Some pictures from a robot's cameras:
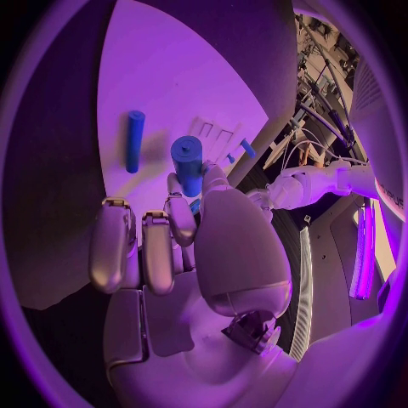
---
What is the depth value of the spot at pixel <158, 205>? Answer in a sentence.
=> The depth is 219 millimetres.
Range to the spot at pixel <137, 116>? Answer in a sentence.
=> It's 71 millimetres away.
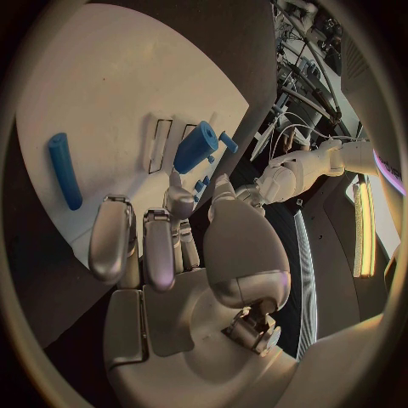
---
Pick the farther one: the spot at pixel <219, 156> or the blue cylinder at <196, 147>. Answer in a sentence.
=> That would be the spot at pixel <219, 156>.
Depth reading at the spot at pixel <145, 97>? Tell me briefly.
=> 72 millimetres, roughly.
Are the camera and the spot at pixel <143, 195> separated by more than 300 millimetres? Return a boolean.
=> False
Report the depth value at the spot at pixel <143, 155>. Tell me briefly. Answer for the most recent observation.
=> Around 110 millimetres.
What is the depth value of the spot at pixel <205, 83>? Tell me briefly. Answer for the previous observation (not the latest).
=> Somewhere near 94 millimetres.
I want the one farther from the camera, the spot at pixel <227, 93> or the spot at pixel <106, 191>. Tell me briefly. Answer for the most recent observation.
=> The spot at pixel <227, 93>, I'd say.
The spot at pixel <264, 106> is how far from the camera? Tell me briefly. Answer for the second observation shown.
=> Close to 353 millimetres.
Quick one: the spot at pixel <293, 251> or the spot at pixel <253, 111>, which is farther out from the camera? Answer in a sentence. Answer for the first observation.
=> The spot at pixel <293, 251> sits farther back.
